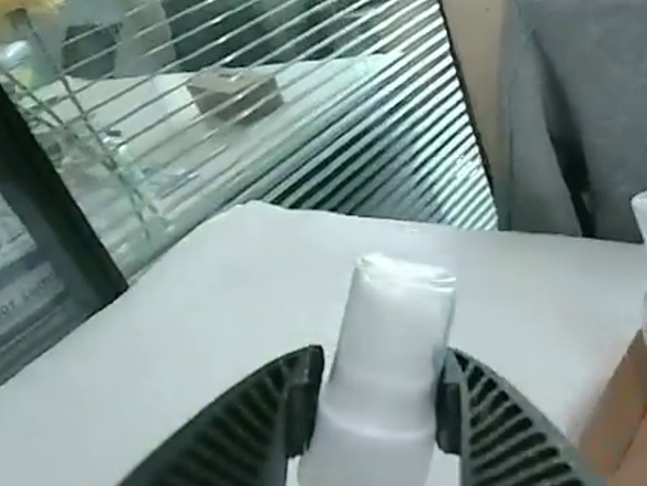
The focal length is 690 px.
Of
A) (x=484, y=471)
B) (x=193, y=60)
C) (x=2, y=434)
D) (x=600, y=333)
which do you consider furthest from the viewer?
(x=193, y=60)

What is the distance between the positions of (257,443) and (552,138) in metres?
0.50

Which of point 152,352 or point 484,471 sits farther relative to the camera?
point 152,352

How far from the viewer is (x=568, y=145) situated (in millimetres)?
541

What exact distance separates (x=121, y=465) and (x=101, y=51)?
0.45 m

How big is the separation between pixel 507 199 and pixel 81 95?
454 mm

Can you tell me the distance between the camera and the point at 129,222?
812 millimetres

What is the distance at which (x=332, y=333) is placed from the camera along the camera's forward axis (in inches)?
21.72

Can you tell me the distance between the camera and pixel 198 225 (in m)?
0.87

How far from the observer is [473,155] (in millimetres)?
1231

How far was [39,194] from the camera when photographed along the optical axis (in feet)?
2.33

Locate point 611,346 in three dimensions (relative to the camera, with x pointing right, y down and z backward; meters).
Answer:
(0.186, 0.067, -0.430)

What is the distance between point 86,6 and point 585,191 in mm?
536

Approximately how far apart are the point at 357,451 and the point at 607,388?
0.26 metres

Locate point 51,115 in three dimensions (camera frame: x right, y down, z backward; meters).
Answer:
(-0.273, -0.129, -0.737)

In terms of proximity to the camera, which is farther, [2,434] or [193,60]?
[193,60]

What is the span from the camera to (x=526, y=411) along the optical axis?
0.11m

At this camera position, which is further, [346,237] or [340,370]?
[346,237]

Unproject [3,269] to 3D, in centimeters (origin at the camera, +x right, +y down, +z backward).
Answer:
(-31.6, 2.7, -72.7)

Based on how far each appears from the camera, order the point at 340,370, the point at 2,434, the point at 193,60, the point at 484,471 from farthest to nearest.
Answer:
1. the point at 193,60
2. the point at 2,434
3. the point at 340,370
4. the point at 484,471

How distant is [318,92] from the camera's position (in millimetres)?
984

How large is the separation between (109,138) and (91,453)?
36.7cm

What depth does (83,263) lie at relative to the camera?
748 mm
